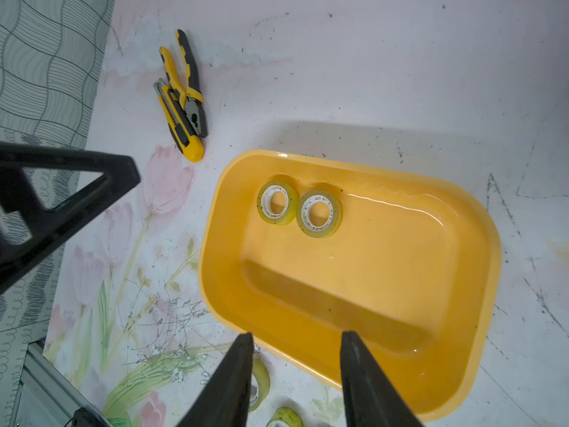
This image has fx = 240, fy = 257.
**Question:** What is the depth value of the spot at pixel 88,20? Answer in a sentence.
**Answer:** It's roughly 48.8 cm from the lens.

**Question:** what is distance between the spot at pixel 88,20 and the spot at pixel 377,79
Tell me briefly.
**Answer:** Straight line: 59.0 cm.

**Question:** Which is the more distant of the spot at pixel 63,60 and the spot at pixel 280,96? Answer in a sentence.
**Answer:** The spot at pixel 63,60 is more distant.

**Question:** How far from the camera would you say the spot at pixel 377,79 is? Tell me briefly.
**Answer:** Roughly 25.8 cm.

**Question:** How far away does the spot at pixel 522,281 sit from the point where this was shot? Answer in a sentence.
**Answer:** The camera is 19.2 cm from the spot at pixel 522,281.

